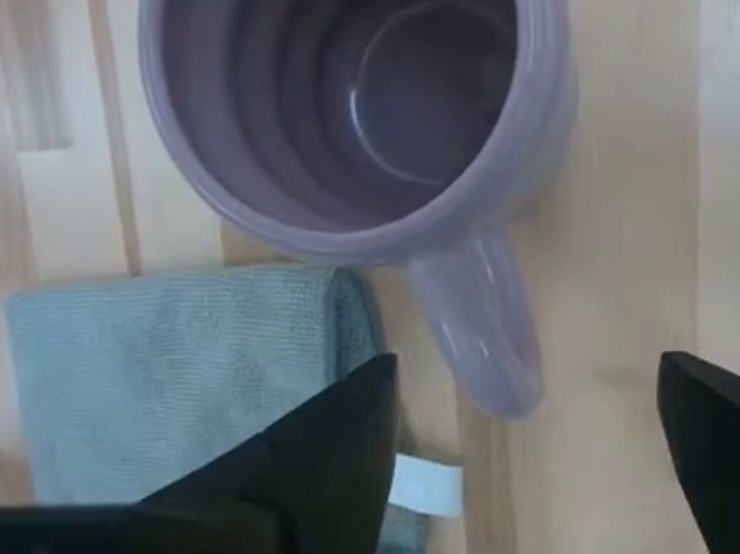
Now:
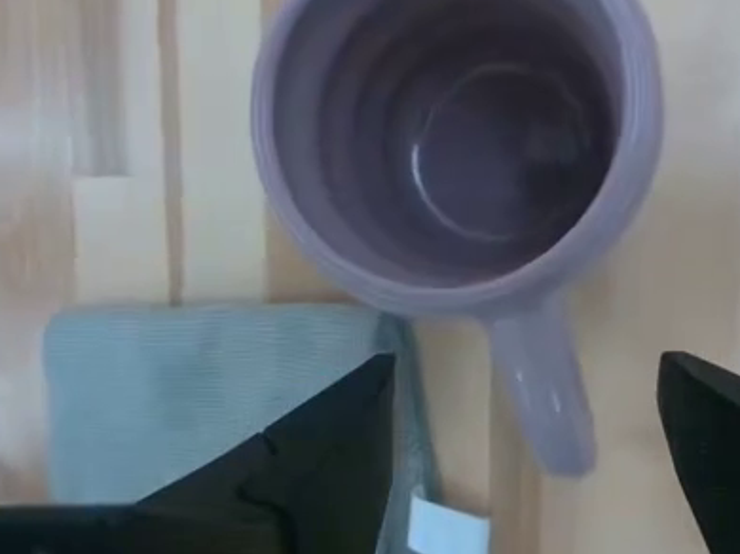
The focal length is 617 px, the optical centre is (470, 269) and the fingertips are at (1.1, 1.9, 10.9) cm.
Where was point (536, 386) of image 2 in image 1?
[461, 328]
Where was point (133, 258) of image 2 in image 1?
[87, 230]
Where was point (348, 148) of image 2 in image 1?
[266, 97]
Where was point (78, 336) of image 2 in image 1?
[41, 313]
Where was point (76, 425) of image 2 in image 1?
[49, 401]
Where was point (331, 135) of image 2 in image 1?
[245, 87]
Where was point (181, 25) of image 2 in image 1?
out of view
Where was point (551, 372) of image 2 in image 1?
[475, 313]
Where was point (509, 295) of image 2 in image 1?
[420, 232]
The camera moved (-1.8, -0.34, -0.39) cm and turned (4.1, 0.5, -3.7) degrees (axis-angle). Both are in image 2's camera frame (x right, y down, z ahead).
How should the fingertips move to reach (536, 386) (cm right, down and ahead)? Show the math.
Same point in image 1: (461, 328)
Lens distortion: small
Corrected for the turn = (461, 328) rotated by (-4.1, -0.5, 3.7) degrees = (450, 372)
Shift in x = 450 − 536 = -86 px
Pixels from centre = 450 − 470 = -20 px
Depth = (focal length × move right − pixels from centre × move ahead) ÷ shift = (617 × (-1.8) − (-20) × (-0.39)) ÷ (-86) = (-1110.6 − 7.8) ÷ (-86) = -1118.4 ÷ (-86) = 13.0 cm
Right of the camera = (x − centre x) × depth ÷ focal length = (536 − 470) × 13.0 ÷ 617 = 1.4 cm
Down from the camera = (y − centre y) × depth ÷ focal length = (386 − 269) × 13.0 ÷ 617 = 2.5 cm
From the fingertips = (right, down, depth) − fingertips = (1.4, 2.5, 13.0) − (1.1, 1.9, 10.9) = (0.3, 0.6, 2.1) cm
Between the fingers? no
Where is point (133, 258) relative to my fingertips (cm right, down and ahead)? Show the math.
Same point in image 1: (87, 230)
Lens distortion: small
Corrected for the turn = (87, 230) rotated by (-4.1, -0.5, 3.7) degrees = (83, 249)
Shift in x = 83 − 133 = -50 px
Pixels from centre = 83 − 470 = -387 px
Depth = (focal length × move right − pixels from centre × move ahead) ÷ shift = (617 × (-1.8) − (-387) × (-0.39)) ÷ (-50) = (-1110.6 − 150.93) ÷ (-50) = -1261.53 ÷ (-50) = 25.2 cm
Right of the camera = (x − centre x) × depth ÷ focal length = (133 − 470) × 25.2 ÷ 617 = -13.8 cm
Down from the camera = (y − centre y) × depth ÷ focal length = (258 − 269) × 25.2 ÷ 617 = -0.4 cm
From the fingertips = (right, down, depth) − fingertips = (-13.8, -0.4, 25.2) − (1.1, 1.9, 10.9) = (-14.9, -2.3, 14.3) cm
Between the fingers? no
